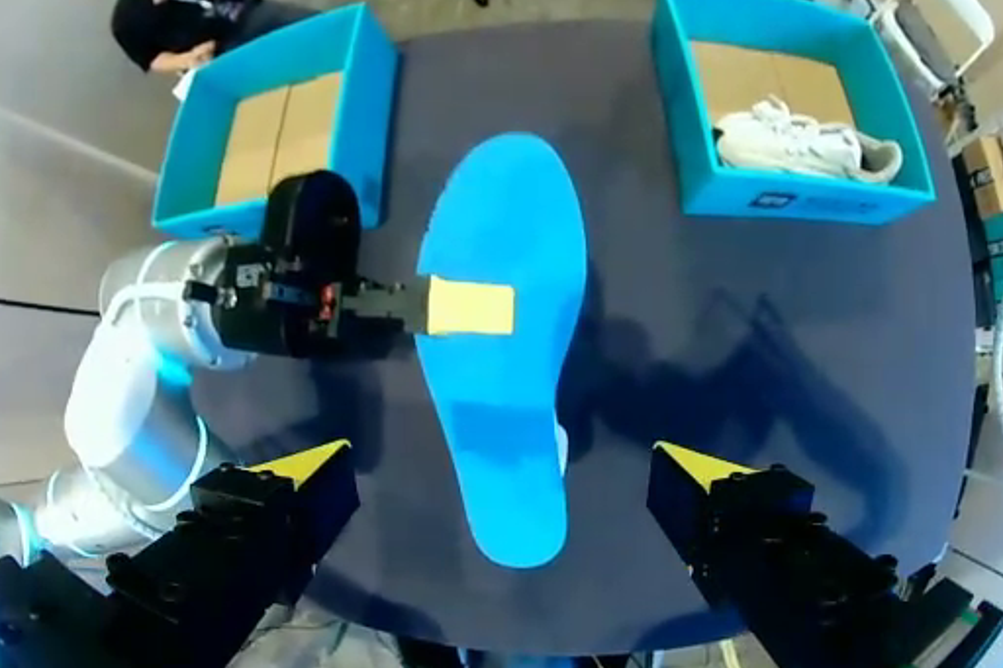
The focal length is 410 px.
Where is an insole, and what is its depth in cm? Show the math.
Pixel: (504, 228)
Endpoints: (416, 342), (564, 354)
Size in the image = sqrt((564 - 416)^2 + (354 - 342)^2) = 148 px
True size: about 7.6 cm
Distance = focal length * true size / size in the image = 410 * 7.6 / 148 = 21.1 cm
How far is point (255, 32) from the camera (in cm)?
97.8
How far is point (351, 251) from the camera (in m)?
0.247
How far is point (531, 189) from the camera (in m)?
0.213
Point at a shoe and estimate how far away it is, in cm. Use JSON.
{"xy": [761, 140], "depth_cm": 41.3}
